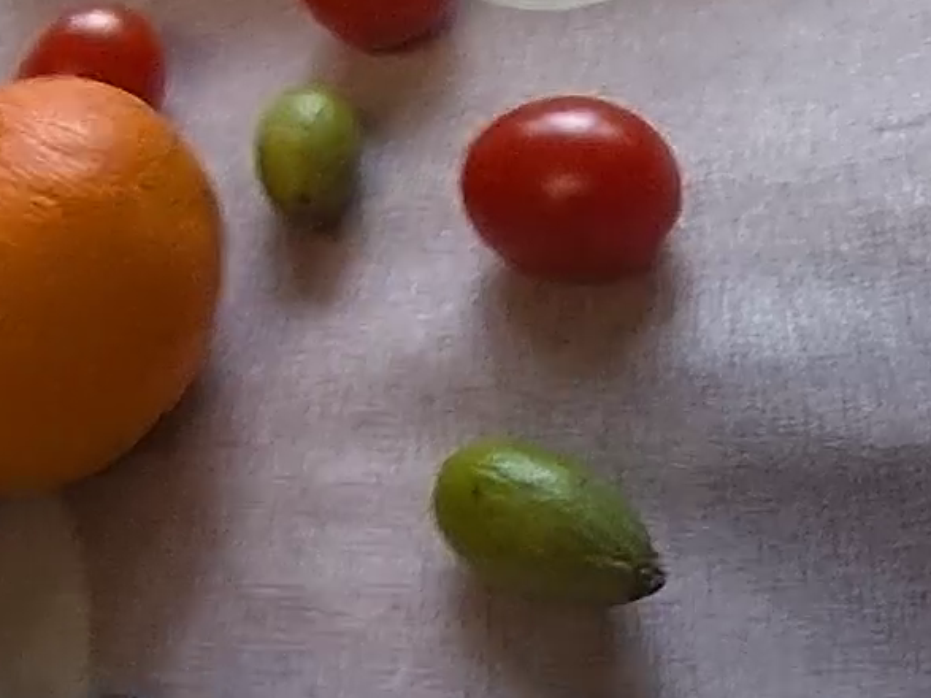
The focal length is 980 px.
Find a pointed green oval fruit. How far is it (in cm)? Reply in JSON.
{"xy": [544, 525], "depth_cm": 11.1}
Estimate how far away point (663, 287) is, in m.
0.140
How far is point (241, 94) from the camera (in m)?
0.174
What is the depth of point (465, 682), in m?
0.119
